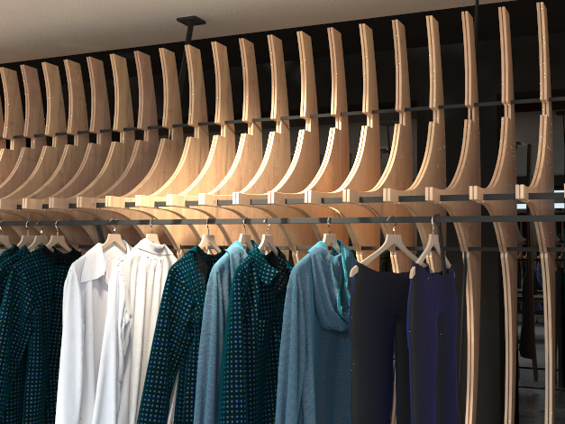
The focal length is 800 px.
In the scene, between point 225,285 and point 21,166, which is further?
point 21,166

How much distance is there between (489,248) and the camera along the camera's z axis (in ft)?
12.6

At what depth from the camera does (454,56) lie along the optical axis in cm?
598

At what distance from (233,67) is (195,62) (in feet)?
6.84

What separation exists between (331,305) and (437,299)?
1.51 feet

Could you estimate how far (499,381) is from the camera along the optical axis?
5697 mm

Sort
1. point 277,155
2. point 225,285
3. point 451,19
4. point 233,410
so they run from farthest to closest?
point 451,19
point 277,155
point 225,285
point 233,410

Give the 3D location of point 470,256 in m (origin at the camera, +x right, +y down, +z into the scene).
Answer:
(0.92, 0.22, 3.93)

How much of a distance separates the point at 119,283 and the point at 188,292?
362mm

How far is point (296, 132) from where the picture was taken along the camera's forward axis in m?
6.95

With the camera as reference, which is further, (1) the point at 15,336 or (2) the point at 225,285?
(1) the point at 15,336

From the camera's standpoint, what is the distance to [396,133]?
13.6 feet

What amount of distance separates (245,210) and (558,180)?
292 centimetres

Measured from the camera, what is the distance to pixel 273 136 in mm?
4457

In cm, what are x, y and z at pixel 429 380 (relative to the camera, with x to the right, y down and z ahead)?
(59, 67, 322)

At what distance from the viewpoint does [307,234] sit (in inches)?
173

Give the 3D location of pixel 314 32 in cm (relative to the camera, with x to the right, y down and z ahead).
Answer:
(24, -130, 577)

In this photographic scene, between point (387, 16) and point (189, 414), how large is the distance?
3.03m

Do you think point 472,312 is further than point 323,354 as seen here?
Yes

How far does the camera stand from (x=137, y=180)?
4835mm

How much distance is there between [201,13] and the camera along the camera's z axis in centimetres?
495

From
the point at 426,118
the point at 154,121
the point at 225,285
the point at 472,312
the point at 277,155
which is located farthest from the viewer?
the point at 426,118

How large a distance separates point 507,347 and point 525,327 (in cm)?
228
